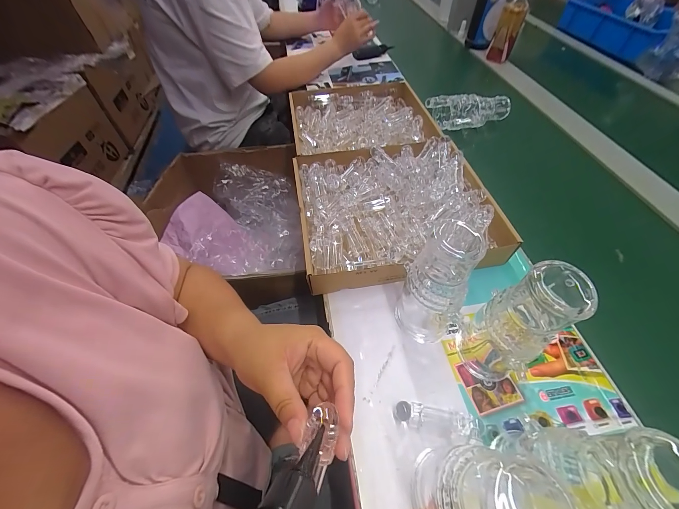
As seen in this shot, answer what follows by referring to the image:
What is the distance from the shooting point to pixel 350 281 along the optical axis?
0.420m

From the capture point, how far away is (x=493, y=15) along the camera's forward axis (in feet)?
3.011

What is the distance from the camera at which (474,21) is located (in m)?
0.992

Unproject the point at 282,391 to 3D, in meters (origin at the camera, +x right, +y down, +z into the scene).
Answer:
(-0.042, 0.100, 0.208)

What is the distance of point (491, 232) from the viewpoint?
1.461 ft

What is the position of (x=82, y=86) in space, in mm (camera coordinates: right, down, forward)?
(-1172, -765, 1304)

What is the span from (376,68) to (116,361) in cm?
97.8

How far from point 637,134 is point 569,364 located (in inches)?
42.64

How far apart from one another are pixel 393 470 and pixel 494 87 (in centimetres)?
92.9

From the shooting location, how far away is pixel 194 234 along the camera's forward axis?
0.728 meters

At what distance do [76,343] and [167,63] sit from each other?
0.864 meters

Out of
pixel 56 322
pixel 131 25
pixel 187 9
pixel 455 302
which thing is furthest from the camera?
pixel 131 25

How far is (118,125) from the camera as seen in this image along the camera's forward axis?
160.1cm

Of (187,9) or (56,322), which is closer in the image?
(56,322)

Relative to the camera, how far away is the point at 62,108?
4.220 ft

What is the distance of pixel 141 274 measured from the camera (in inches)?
10.05

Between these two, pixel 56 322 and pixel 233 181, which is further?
pixel 233 181

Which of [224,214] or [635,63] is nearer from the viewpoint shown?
[224,214]

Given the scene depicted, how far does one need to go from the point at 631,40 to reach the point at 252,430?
148.9 centimetres

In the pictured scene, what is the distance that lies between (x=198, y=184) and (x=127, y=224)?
25.16 inches

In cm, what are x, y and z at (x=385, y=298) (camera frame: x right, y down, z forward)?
(6.8, 6.5, 42.1)

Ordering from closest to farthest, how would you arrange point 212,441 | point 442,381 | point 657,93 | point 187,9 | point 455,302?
1. point 212,441
2. point 455,302
3. point 442,381
4. point 187,9
5. point 657,93

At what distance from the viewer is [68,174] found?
0.696ft
